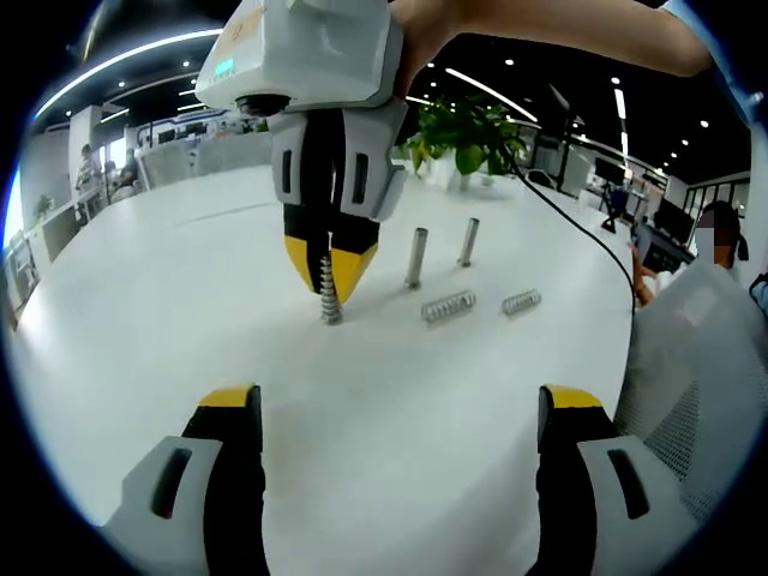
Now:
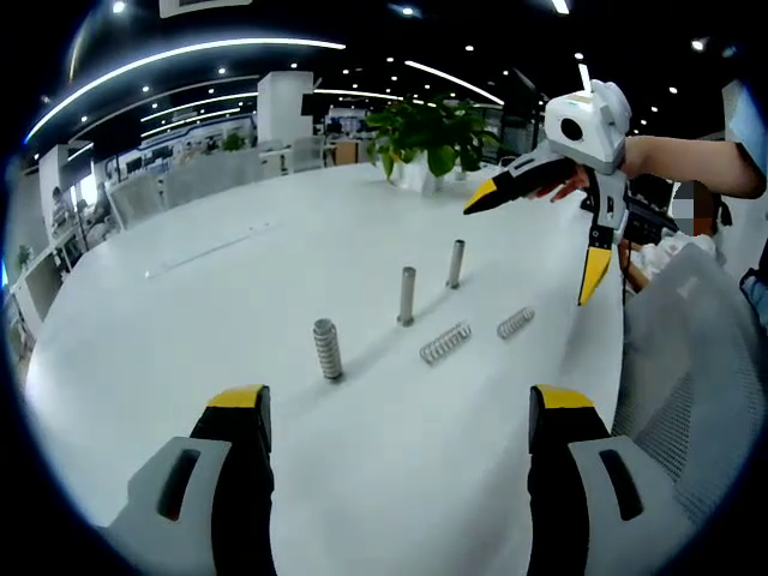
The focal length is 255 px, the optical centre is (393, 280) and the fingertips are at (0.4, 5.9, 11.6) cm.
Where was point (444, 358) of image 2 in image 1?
[446, 321]
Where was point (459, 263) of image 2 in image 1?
[471, 241]
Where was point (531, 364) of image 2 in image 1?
[533, 344]
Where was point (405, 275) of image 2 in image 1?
[416, 235]
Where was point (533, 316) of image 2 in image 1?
[540, 300]
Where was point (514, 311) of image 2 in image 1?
[521, 291]
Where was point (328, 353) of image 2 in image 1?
[331, 292]
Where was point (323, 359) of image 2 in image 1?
[326, 298]
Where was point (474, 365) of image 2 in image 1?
[475, 333]
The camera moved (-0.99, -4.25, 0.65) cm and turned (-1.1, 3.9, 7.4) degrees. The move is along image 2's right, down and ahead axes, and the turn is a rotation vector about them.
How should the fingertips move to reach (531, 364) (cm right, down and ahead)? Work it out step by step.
Same point in image 1: (533, 344)
Lens distortion: too large to triangulate
Depth ≈ 20.3 cm
Right of the camera ≈ 12.7 cm
Down from the camera ≈ 7.8 cm
Offset = (right, down, depth) - fingertips = (12.7, 7.8, 20.3) - (0.4, 5.9, 11.6) = (12.3, 1.9, 8.7) cm
Would the fingertips close on that exact spot? no
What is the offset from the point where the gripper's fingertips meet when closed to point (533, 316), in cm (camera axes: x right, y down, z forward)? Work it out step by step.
Same point in image 1: (540, 300)
Lens distortion: too large to triangulate
Depth ≈ 25.4 cm
Right of the camera ≈ 15.7 cm
Down from the camera ≈ 4.0 cm
Offset = (right, down, depth) - fingertips = (15.7, 4.0, 25.4) - (0.4, 5.9, 11.6) = (15.3, -1.9, 13.8) cm
Would the fingertips close on that exact spot? no
